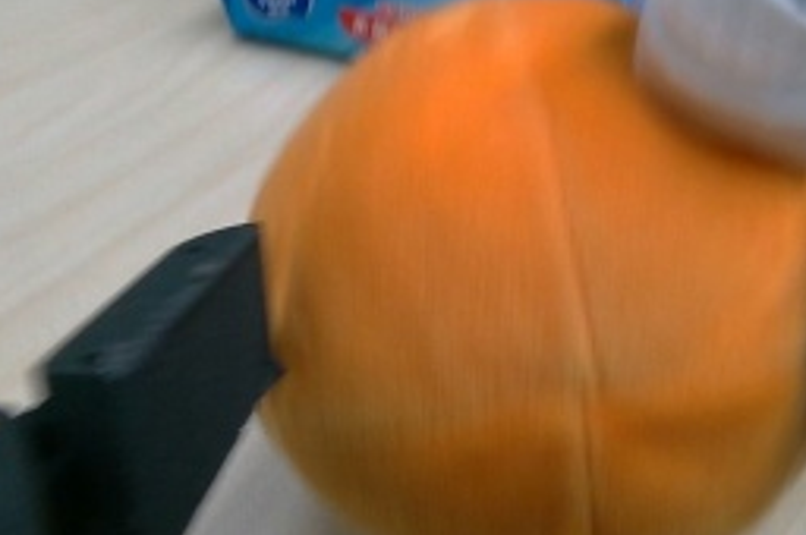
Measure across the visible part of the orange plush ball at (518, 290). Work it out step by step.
Physical span ≈ 8.0 cm
Opposite edges: (314, 114), (767, 506)
Span in the image = √((767 − 314)² + (506 − 114)²) = 599 px
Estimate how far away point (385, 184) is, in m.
0.084
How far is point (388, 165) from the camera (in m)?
0.084
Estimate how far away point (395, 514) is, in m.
0.084
